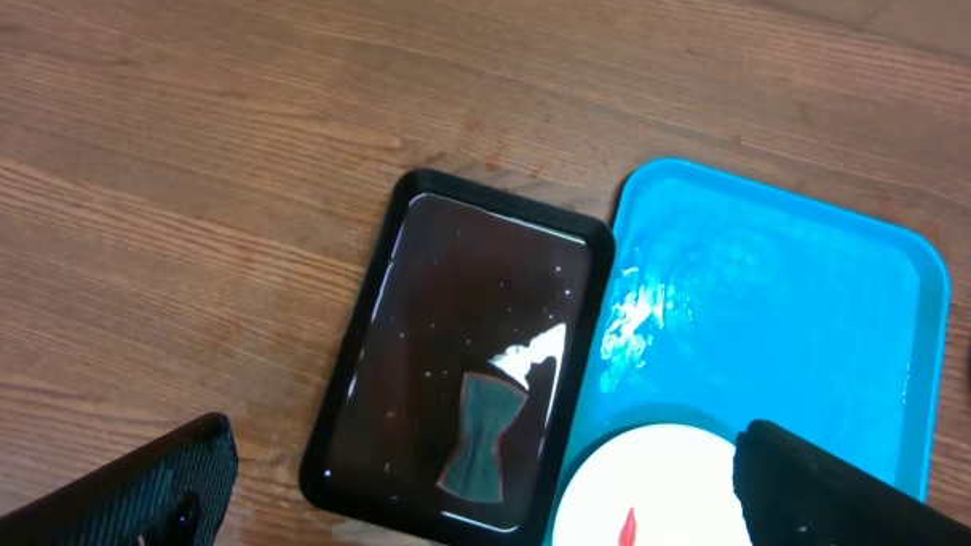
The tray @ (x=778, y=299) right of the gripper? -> Yes
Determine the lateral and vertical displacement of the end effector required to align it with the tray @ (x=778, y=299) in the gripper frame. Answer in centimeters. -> Right: 25.8 centimeters; down: 16.1 centimeters
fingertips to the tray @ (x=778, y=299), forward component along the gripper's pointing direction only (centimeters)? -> 32.6 centimeters
